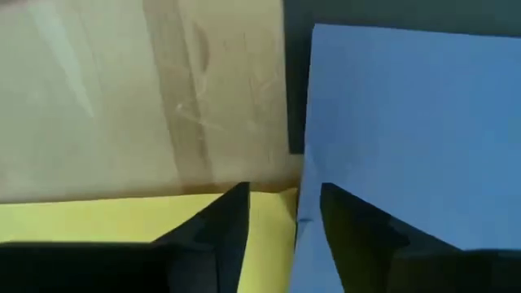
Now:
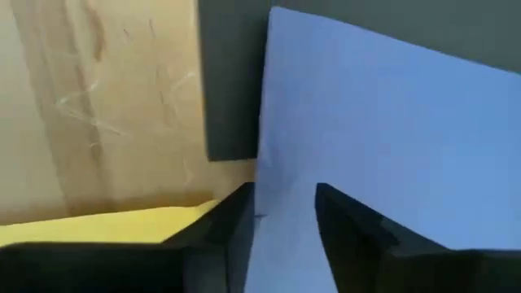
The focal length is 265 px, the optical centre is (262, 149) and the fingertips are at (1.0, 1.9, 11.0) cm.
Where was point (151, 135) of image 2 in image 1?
[244, 131]
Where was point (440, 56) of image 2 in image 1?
out of view
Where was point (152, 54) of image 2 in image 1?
[246, 63]
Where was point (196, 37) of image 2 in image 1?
[281, 45]
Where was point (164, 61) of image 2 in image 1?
[254, 68]
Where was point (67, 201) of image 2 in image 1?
[181, 181]
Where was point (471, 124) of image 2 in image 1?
out of view
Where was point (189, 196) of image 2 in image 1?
[272, 182]
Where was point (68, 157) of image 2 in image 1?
[183, 148]
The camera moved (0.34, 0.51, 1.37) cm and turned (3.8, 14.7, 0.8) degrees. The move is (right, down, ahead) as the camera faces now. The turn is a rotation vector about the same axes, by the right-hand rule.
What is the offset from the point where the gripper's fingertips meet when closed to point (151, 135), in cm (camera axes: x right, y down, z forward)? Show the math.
Same point in image 1: (244, 131)
Lens distortion: small
Without the rotation = (244, 131) rotated by (-3.8, -14.7, -0.8) degrees = (173, 149)
Disparity in x = 173 - 151 = 22 px
Pixels from centre = 173 - 262 = -89 px
Depth = (focal length × move right - pixels from centre × move ahead) / disparity = (265 × 0.34 - (-89) × 1.37) / 22 = (90.1 - (-121.93)) / 22 = 212.03 / 22 = 9.6 cm
Right of the camera = (x - centre x) × depth / focal length = (151 - 262) × 9.6 / 265 = -4.0 cm
Down from the camera = (y - centre y) × depth / focal length = (135 - 149) × 9.6 / 265 = -0.5 cm
From the fingertips = (right, down, depth) - fingertips = (-4.0, -0.5, 9.6) - (1.0, 1.9, 11.0) = (-5.0, -2.4, -1.4) cm
Between the fingers? no
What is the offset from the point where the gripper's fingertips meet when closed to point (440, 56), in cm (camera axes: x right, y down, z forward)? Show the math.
Same point in image 1: out of view, so can't triangulate
Depth ≈ 13.9 cm
Right of the camera ≈ 9.5 cm
Down from the camera ≈ -4.9 cm
From the fingertips = (right, down, depth) - fingertips = (9.5, -4.9, 13.9) - (1.0, 1.9, 11.0) = (8.5, -6.8, 2.9) cm
Between the fingers? no
